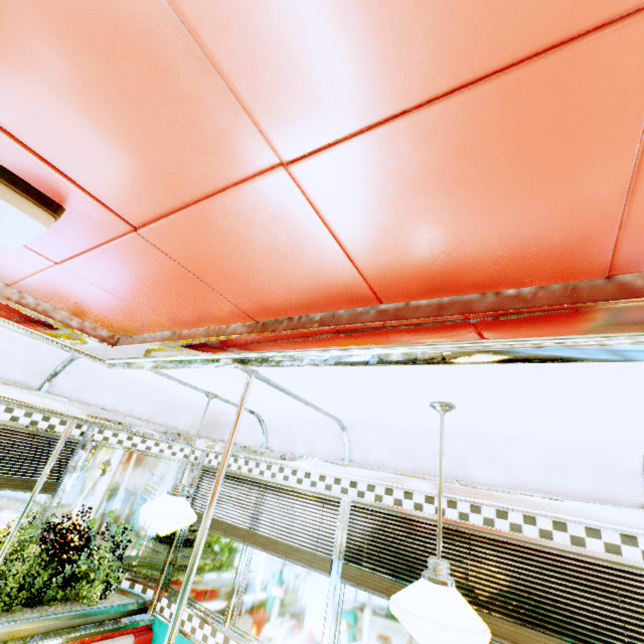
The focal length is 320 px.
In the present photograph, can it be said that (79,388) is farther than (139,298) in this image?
Yes

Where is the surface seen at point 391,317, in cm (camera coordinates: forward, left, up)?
(122, -26, 2)

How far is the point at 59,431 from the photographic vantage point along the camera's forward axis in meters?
3.55

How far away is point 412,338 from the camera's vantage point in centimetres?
109

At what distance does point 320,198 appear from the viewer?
2.77ft

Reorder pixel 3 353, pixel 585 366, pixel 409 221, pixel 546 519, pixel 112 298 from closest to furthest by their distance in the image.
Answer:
pixel 409 221 → pixel 585 366 → pixel 112 298 → pixel 546 519 → pixel 3 353

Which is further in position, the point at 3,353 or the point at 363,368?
the point at 3,353

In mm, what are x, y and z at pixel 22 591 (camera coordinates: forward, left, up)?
(2809, 2611, -2348)

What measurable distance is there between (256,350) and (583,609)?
2419 mm

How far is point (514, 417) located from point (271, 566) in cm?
257

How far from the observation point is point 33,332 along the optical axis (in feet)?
6.19

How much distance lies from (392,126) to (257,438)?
346cm

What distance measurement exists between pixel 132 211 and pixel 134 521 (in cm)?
419

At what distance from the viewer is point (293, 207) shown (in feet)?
2.95

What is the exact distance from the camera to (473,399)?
1689mm

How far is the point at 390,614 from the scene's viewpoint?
235 centimetres

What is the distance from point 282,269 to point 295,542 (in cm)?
277

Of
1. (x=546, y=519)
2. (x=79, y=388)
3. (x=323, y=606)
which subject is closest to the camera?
(x=546, y=519)

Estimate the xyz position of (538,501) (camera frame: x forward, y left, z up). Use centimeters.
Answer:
(212, -143, -118)

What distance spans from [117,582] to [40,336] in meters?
2.95

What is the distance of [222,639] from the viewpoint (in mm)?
2818

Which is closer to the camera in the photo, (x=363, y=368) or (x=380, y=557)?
(x=363, y=368)

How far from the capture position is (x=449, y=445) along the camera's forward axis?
97.0 inches
